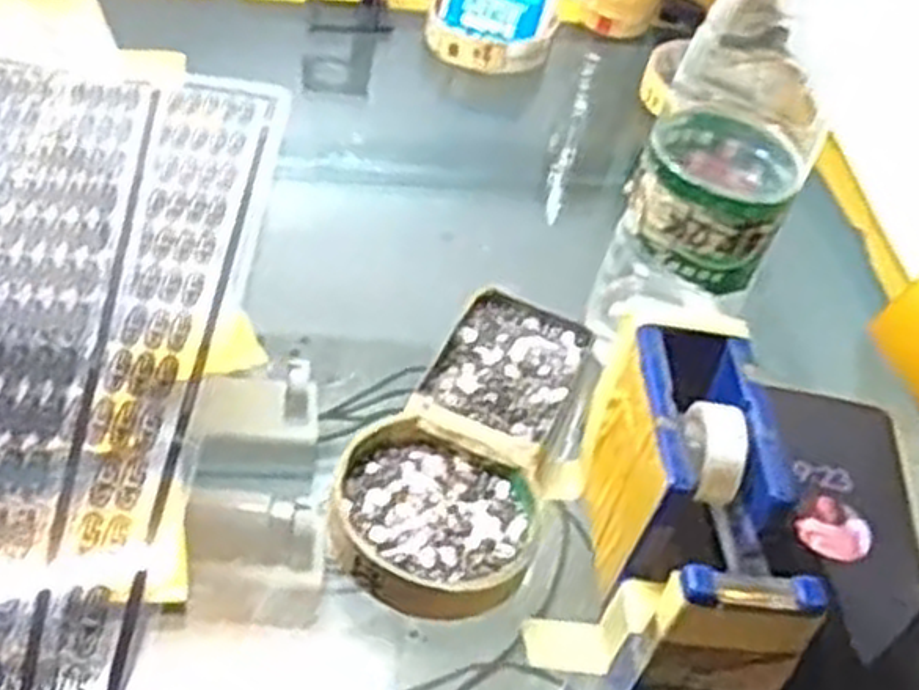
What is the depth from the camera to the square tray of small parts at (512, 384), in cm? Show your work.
Edges: (442, 345), (579, 406)
True size across the view ~ 6.7 cm
Size in pixels = sqrt((579 - 442)**2 + (406 - 345)**2) = 150 px
Focal length ~ 1100 px
Distance from the camera = focal length * true size / size in pixels = 1100 * 6.7 / 150 = 49.1 cm
